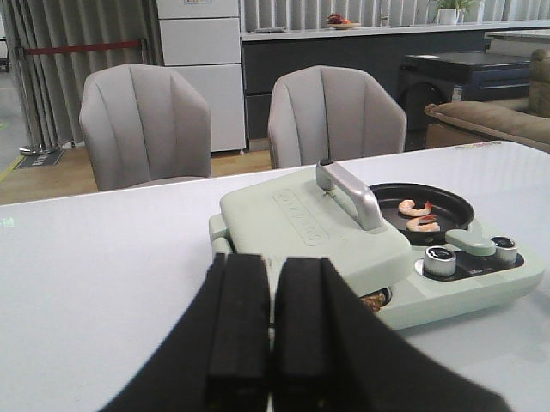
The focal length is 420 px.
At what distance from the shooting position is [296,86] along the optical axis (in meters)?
1.441

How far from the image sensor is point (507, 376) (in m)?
0.413

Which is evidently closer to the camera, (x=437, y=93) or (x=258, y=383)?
(x=258, y=383)

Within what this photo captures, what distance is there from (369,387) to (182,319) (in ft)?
0.127

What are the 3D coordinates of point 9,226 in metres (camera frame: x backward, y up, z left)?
(-0.748, -0.069, 0.469)

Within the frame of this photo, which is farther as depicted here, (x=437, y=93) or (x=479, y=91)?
(x=437, y=93)

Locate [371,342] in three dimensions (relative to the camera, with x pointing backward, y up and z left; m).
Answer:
(-0.075, -0.027, -0.017)

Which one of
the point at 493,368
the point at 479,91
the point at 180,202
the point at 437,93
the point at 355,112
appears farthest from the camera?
the point at 437,93

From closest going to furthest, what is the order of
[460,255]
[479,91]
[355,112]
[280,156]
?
1. [460,255]
2. [280,156]
3. [355,112]
4. [479,91]

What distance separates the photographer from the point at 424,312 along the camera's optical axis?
1.445 feet

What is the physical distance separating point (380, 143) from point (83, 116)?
104.1 centimetres

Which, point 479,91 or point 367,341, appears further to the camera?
point 479,91

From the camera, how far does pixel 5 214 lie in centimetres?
79.3

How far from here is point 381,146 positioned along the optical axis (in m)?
1.448

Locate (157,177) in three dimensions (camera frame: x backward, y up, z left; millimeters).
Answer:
(-1778, 41, 497)

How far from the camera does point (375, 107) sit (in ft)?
4.728

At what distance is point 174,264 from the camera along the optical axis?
2.022 feet

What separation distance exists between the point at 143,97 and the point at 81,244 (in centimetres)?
112.7

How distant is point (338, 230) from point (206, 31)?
9.763 feet

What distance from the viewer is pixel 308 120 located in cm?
145.8

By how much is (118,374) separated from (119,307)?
112mm

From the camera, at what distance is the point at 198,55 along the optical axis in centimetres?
317.6

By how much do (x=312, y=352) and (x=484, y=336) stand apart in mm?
461
